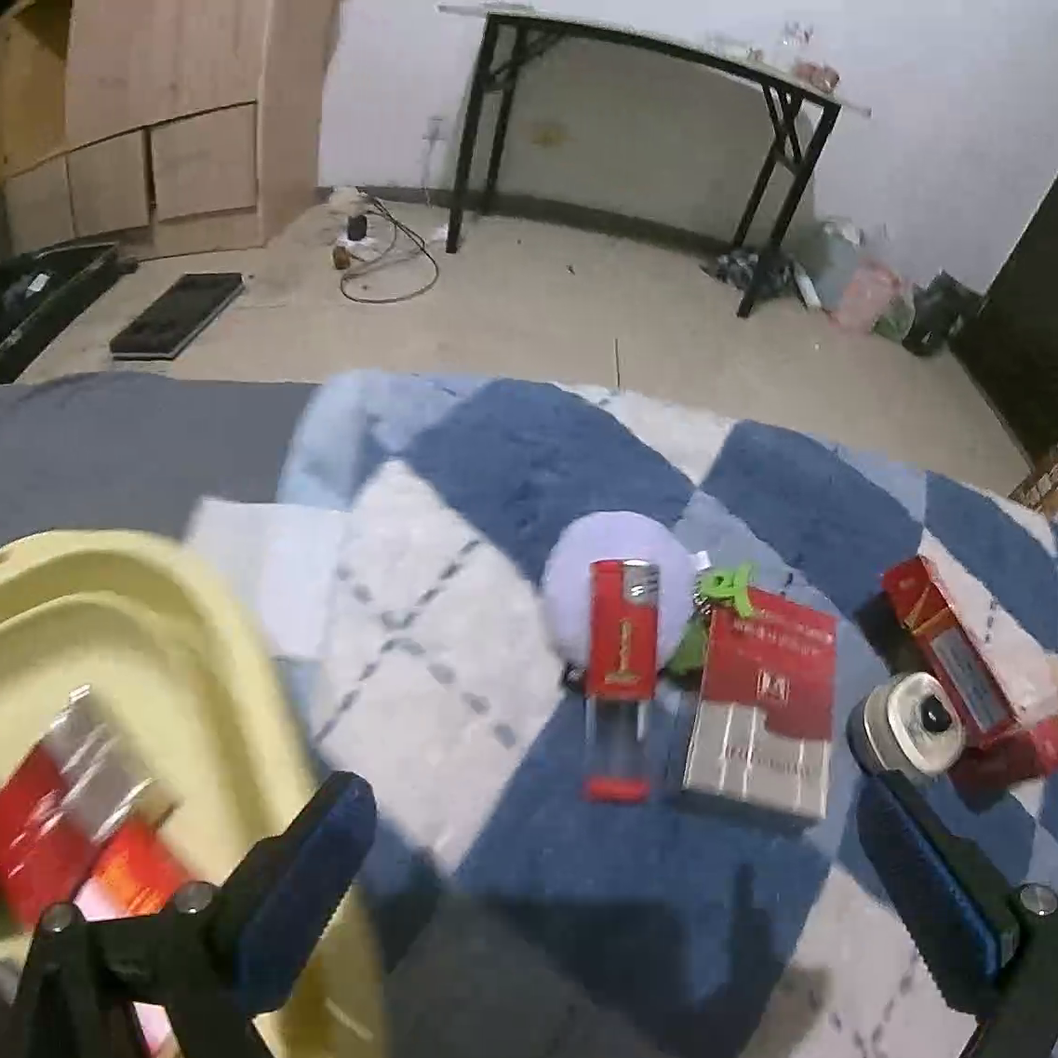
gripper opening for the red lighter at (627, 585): 2.3cm
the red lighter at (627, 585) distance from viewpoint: 19.0cm
